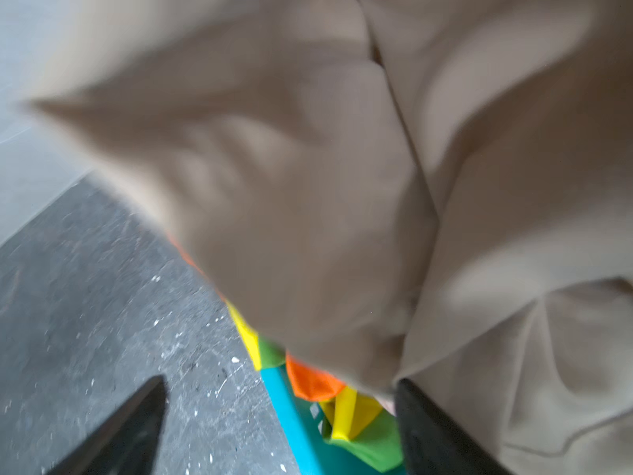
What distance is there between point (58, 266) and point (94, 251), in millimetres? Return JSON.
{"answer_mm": 86}

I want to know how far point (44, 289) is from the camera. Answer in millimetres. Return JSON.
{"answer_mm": 382}

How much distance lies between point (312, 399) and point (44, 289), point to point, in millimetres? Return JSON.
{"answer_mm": 495}

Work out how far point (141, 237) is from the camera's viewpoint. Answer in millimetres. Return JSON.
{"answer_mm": 342}

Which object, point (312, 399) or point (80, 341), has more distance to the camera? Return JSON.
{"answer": "point (80, 341)"}

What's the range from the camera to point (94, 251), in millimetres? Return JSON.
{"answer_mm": 363}

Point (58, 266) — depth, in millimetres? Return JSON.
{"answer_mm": 380}

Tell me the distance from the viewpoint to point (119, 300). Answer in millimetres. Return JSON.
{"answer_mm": 339}

